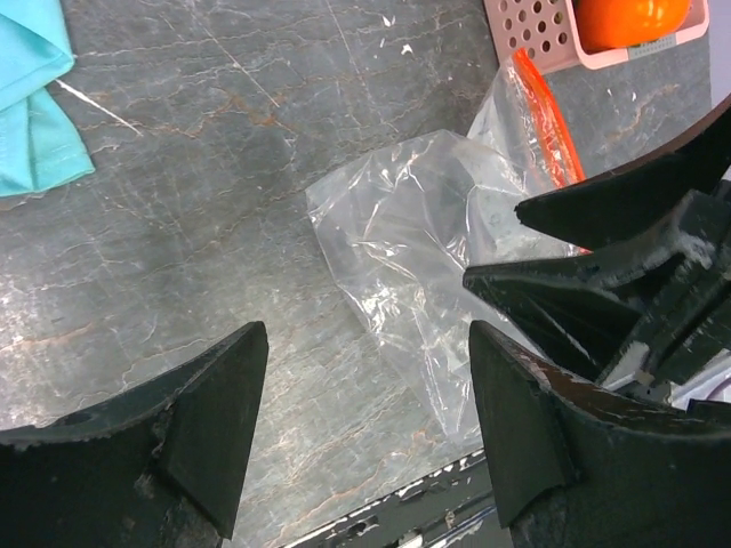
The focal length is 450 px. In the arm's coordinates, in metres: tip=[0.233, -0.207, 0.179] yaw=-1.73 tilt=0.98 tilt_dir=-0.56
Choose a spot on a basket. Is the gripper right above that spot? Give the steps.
Basket: at (537, 25)
Going straight down, the gripper lands at: (242, 301)
Error right in the image ≈ 0.219 m
Error up in the image ≈ 0.212 m
Image right, in the arm's axes = (cos(yaw), sin(yaw)) = (cos(-1.73), sin(-1.73)) = (-0.159, -0.987)
Image up, in the arm's axes = (-sin(yaw), cos(yaw)) = (0.987, -0.159)
Move = error right · image right + error up · image up = 0.219 · (-0.159, -0.987) + 0.212 · (0.987, -0.159) = (0.174, -0.250) m
New position = tip + move = (0.233, -0.207) + (0.174, -0.250) = (0.407, -0.457) m
Distance to move = √(0.174² + (-0.250)²) = 0.305 m
Lined up (within 0.02 m)? 0.305 ≥ 0.02, so no
